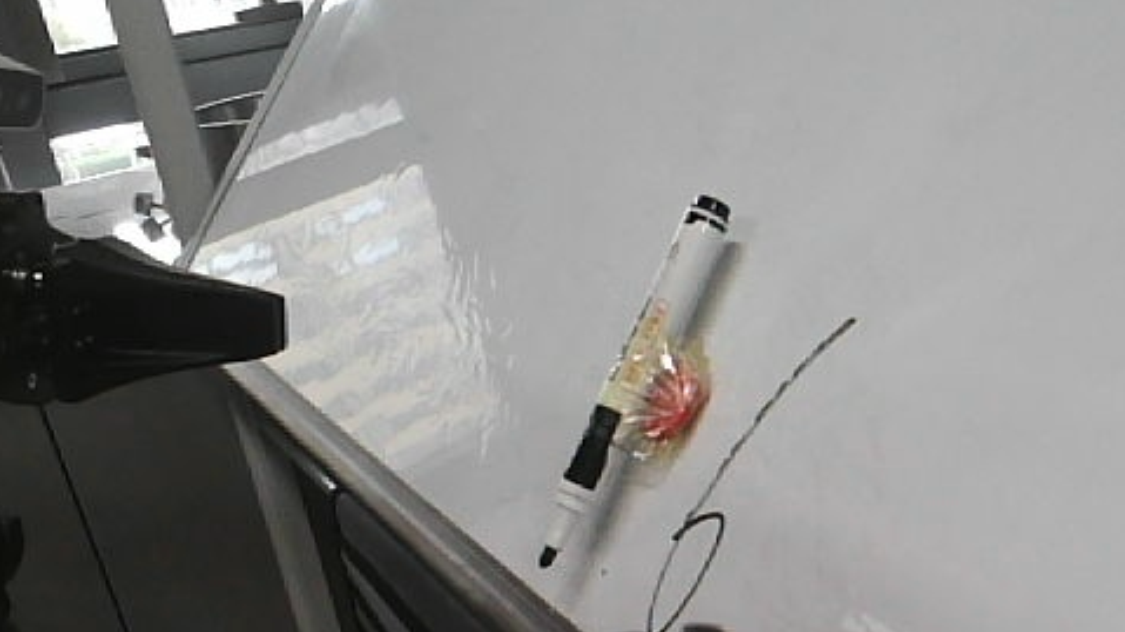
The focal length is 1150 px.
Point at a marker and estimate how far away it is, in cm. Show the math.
Location: (689, 266)
Endpoints: (544, 567), (721, 201)
Size in pixels = √((721 - 544)² + (567 - 201)²) = 407 px
Physical size ≈ 14.5 cm
Depth = focal length · physical size / size in pixels = 1150 · 14.5 / 407 = 41.0 cm
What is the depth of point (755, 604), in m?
0.346
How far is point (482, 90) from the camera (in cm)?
61.1
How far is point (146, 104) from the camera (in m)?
0.886
